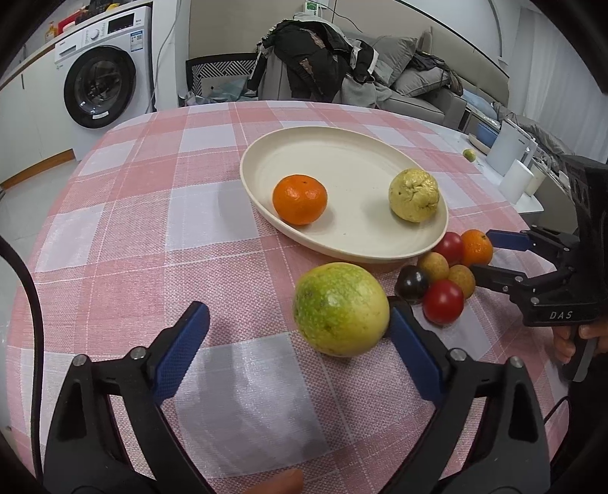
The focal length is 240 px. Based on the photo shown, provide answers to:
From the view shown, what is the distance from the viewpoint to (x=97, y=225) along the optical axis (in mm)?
148

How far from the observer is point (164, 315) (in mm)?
120

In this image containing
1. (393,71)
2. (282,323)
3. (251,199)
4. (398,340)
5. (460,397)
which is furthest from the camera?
(393,71)

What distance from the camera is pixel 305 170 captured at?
22.7 cm

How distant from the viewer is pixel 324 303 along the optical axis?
0.321 ft

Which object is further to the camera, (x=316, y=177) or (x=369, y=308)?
(x=316, y=177)

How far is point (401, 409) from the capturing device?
10.4 cm

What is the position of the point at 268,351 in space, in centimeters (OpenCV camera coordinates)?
(-1.9, 5.8, 12.0)

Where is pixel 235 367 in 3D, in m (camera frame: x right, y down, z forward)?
(-0.036, 0.065, 0.111)

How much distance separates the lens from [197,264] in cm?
14.7

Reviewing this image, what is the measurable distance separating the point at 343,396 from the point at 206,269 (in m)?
0.115

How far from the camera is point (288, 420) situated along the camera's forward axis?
0.316 feet

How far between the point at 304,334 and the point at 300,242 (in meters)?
0.062

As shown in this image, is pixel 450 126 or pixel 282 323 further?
pixel 450 126

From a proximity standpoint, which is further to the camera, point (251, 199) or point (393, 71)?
point (393, 71)

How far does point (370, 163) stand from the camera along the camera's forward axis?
0.847 ft

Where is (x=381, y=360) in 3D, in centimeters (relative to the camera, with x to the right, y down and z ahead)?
(4.7, 6.9, 12.4)

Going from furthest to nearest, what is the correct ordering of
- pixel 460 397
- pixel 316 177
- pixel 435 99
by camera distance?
pixel 435 99 → pixel 316 177 → pixel 460 397

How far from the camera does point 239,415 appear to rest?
94 mm

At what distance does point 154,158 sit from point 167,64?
3.548 ft

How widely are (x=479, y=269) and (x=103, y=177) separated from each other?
1.272 feet

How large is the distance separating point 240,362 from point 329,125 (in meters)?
0.344

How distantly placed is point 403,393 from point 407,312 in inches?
2.39
